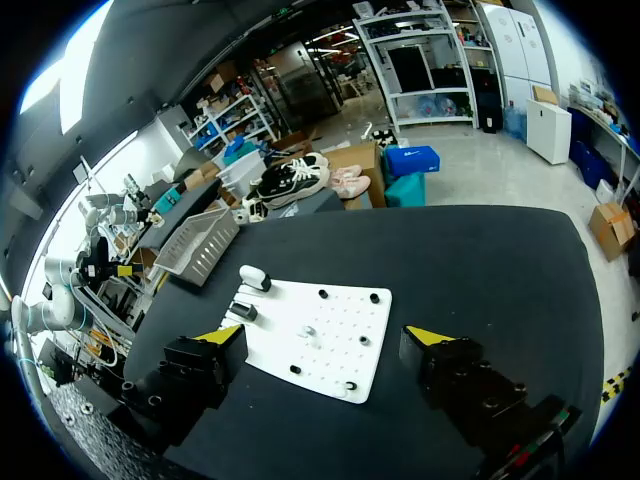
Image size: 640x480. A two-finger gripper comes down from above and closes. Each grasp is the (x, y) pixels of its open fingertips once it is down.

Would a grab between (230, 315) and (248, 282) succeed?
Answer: No

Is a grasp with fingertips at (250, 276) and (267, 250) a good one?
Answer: No

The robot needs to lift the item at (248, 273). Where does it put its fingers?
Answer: [[250, 295], [267, 267]]

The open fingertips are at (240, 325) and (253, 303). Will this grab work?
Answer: Yes

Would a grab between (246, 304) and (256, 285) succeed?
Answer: No

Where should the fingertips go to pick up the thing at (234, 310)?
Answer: [[241, 325], [251, 302]]

